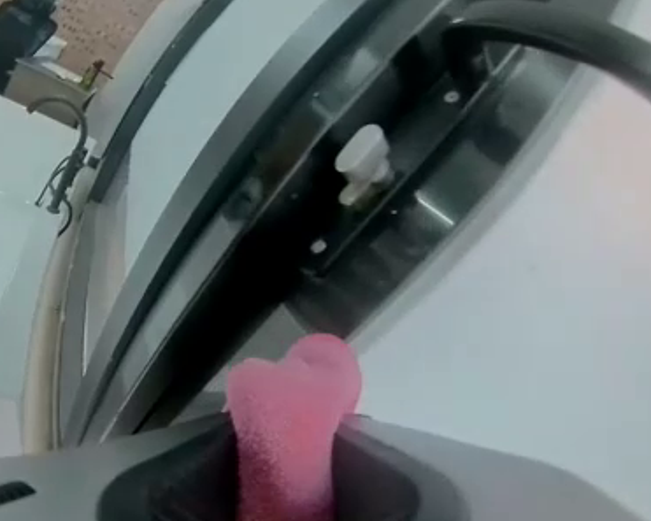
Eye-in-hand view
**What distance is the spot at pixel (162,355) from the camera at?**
16.6 cm

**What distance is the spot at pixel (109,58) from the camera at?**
201.6 cm

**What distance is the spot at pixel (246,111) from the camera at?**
17.4 cm

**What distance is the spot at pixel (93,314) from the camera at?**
71.1 cm

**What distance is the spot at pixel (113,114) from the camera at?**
165.4 cm

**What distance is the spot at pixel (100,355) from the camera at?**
21.5 cm

